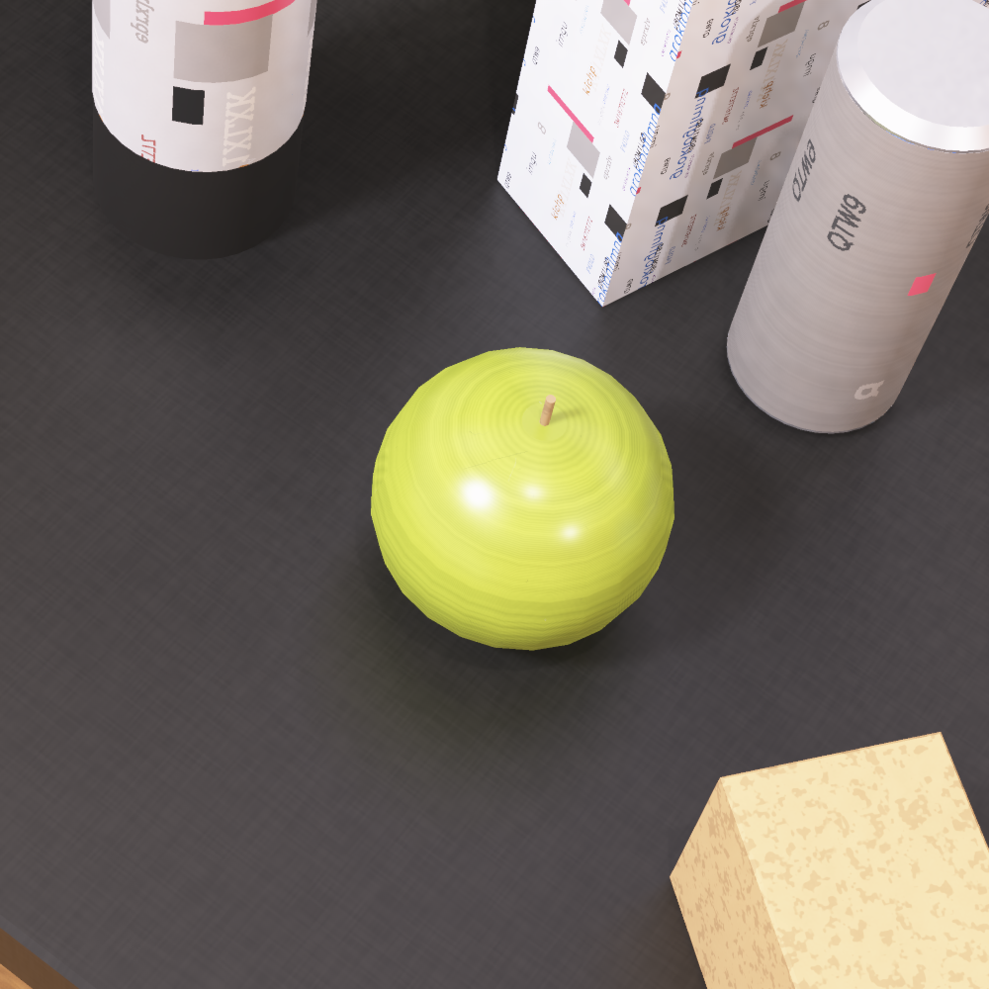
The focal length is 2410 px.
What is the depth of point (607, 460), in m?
0.599
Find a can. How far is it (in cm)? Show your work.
Pixel: (869, 218)
Endpoints: (786, 177), (971, 247)
Span in pixels = sqrt((971 - 786)**2 + (247 - 177)**2) = 198 px
True span ~ 5.2 cm
Distance = focal length * true span / span in pixels = 2410 * 5.2 / 198 = 63.3 cm
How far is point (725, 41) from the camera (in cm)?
63.0
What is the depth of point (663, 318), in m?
0.713
